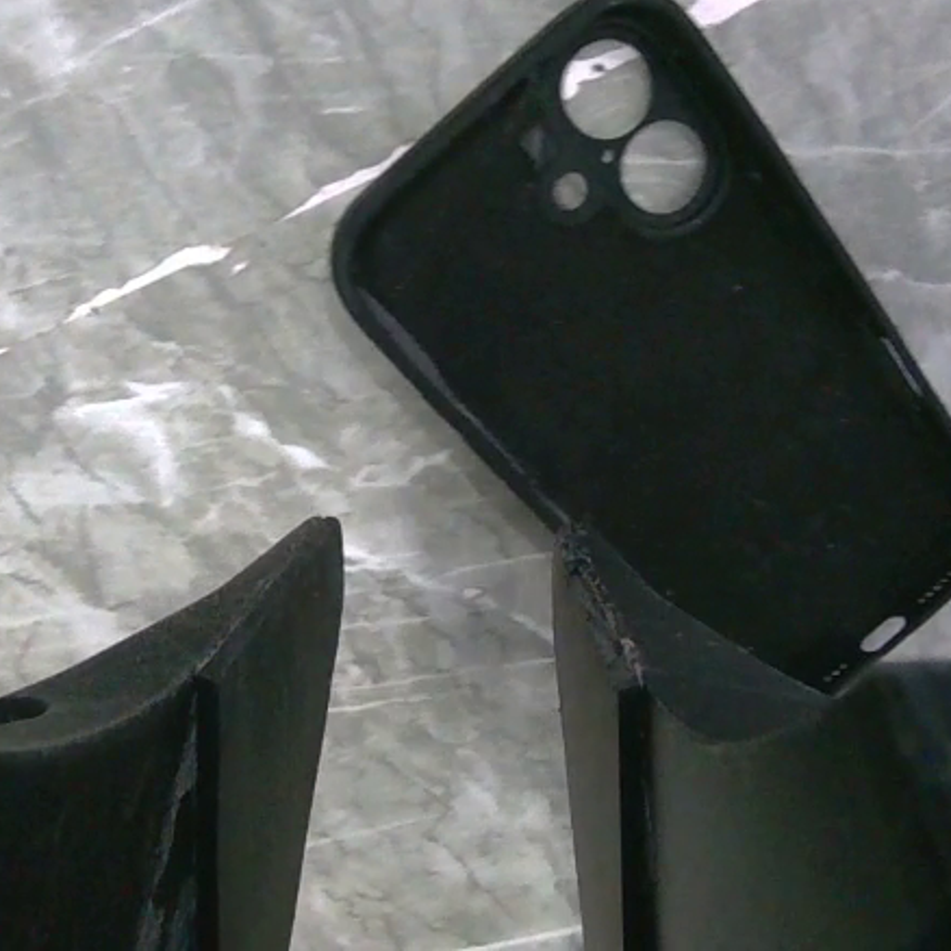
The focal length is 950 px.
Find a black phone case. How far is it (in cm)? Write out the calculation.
Position in the image: (661, 363)
Opposite edges: (531, 506), (833, 235)
Span in pixels = √((833 - 531)² + (506 - 235)²) = 406 px
Actual span ≈ 7.8 cm
Depth = focal length · actual span / span in pixels = 950 · 7.8 / 406 = 18.3 cm
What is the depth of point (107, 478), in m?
0.170
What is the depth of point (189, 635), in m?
0.095
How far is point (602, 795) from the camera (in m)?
0.082
